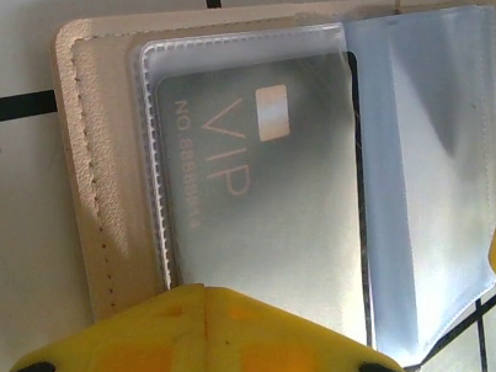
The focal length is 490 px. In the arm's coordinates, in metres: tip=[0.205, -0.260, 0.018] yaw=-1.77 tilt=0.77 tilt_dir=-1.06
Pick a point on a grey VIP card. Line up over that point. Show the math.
Grey VIP card: at (261, 169)
Where the gripper would land: (171, 298)
Offset right in the image ≈ 0.017 m
Offset up in the image ≈ 0.027 m
Image right, in the arm's axes = (cos(yaw), sin(yaw)) = (cos(-1.77), sin(-1.77)) = (-0.198, -0.980)
Image up, in the arm's axes = (-sin(yaw), cos(yaw)) = (0.980, -0.198)
Move = offset right × image right + offset up × image up = 0.017 × (-0.198, -0.980) + 0.027 × (0.980, -0.198) = (0.023, -0.022) m
Target = tip + move = (0.205, -0.260) + (0.023, -0.022) = (0.228, -0.282) m
Distance to move = √(0.023² + (-0.022)²) = 0.032 m
Lined up before the move (within 0.02 m)? 0.032 ≥ 0.02, so no
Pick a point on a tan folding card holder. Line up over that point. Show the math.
Tan folding card holder: at (94, 76)
Where the gripper would land: (171, 298)
Offset right in the image ≈ -0.020 m
Offset up in the image ≈ 0.045 m
Image right, in the arm's axes = (cos(yaw), sin(yaw)) = (cos(-1.77), sin(-1.77)) = (-0.198, -0.980)
Image up, in the arm's axes = (-sin(yaw), cos(yaw)) = (0.980, -0.198)
Move = offset right × image right + offset up × image up = -0.020 × (-0.198, -0.980) + 0.045 × (0.980, -0.198) = (0.048, 0.011) m
Target = tip + move = (0.205, -0.260) + (0.048, 0.011) = (0.253, -0.249) m
Distance to move = √(0.048² + 0.011²) = 0.049 m
Lined up before the move (within 0.02 m)? 0.049 ≥ 0.02, so no
